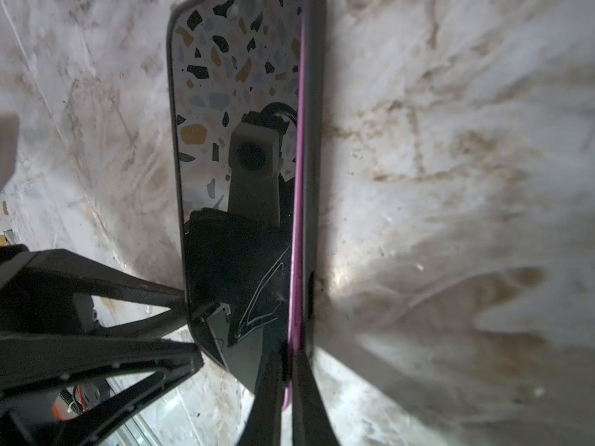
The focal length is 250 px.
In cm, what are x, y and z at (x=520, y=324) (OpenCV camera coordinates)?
(5.8, 2.5, 6.7)

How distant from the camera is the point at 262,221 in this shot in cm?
9.9

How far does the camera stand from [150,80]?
0.128 meters

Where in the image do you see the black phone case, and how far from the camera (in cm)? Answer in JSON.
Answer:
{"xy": [312, 174], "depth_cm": 8.7}

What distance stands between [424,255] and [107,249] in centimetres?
23.6

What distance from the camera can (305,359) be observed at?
3.42 inches

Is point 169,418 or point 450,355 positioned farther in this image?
point 169,418

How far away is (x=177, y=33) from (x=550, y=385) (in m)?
0.168

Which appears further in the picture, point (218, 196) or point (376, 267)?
point (218, 196)

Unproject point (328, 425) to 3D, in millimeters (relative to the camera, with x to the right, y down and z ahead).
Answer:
(7, 46, 62)

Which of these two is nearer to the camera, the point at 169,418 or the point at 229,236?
the point at 229,236

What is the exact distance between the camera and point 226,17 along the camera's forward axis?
91mm

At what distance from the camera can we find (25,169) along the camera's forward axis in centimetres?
29.4

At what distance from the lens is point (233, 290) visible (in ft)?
0.381

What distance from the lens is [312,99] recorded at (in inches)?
3.19

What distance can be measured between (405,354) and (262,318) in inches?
2.25

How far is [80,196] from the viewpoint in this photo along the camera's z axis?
0.213 m
